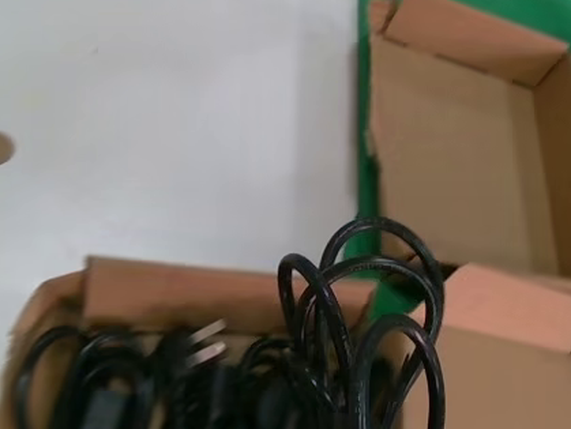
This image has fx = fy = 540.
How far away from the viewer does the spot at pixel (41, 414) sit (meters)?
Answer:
0.289 meters
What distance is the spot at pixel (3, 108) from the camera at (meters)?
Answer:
0.379 meters
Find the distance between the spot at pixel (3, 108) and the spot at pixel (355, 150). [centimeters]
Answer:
26.0 centimeters
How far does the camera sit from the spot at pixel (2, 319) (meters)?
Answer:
0.326 meters
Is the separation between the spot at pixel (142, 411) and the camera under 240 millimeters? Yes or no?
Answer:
no
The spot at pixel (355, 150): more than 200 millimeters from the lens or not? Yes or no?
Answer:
yes
